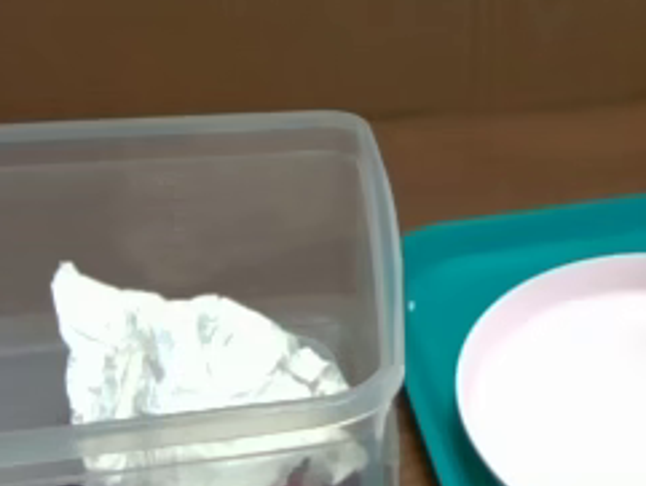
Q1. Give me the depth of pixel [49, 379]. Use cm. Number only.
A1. 39.7

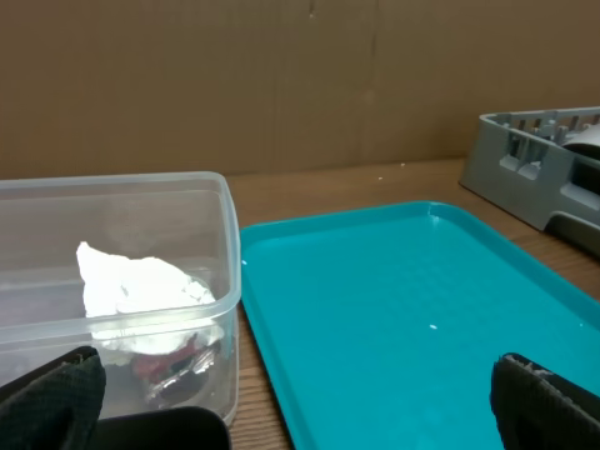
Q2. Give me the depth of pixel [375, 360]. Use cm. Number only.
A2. 31.4

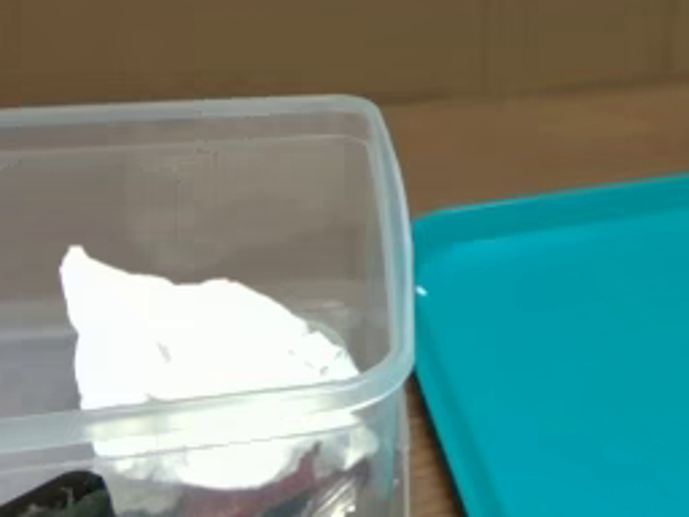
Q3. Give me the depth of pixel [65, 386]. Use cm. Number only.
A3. 38.5

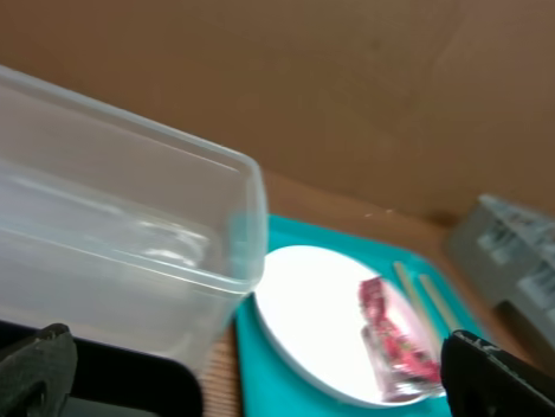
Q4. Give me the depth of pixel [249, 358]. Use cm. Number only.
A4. 30.0

